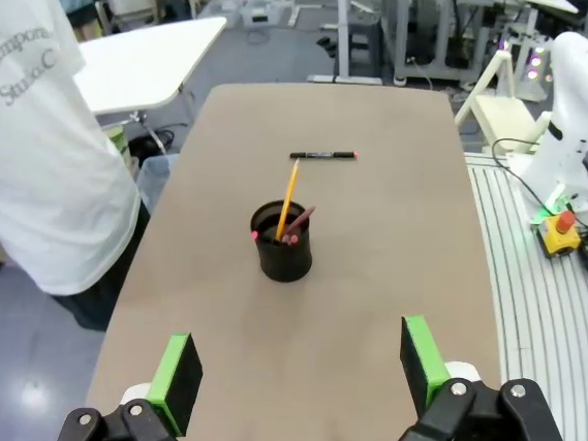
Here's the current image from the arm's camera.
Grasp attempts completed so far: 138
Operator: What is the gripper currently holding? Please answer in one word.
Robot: Nothing
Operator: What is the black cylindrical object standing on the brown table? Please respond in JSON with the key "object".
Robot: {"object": "pencil cup"}
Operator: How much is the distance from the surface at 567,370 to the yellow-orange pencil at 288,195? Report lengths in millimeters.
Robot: About 632 millimeters
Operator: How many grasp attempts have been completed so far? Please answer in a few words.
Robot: 138 grasp attempts
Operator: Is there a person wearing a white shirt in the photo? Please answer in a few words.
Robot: Yes, there is.
